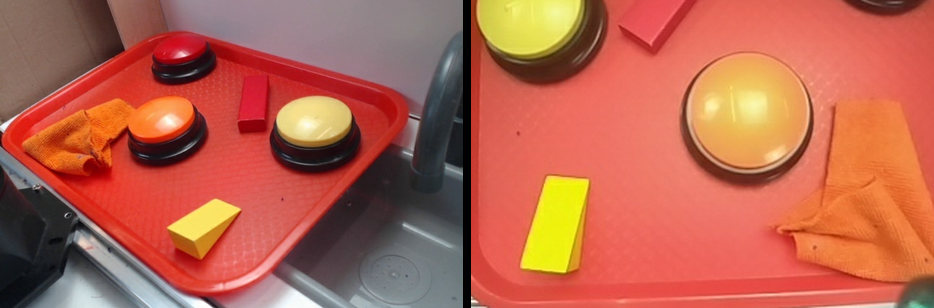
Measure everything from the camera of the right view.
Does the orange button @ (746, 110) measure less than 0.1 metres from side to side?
Yes

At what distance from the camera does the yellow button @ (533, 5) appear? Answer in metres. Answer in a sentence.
From the lens, the yellow button @ (533, 5) is about 0.271 metres away.

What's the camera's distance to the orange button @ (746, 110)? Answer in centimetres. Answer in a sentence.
Seen from the camera, the orange button @ (746, 110) lies at a depth of 27.6 centimetres.

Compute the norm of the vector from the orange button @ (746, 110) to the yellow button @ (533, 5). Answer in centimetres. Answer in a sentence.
Measured in 3D, the distance from the orange button @ (746, 110) to the yellow button @ (533, 5) is 15.1 centimetres.

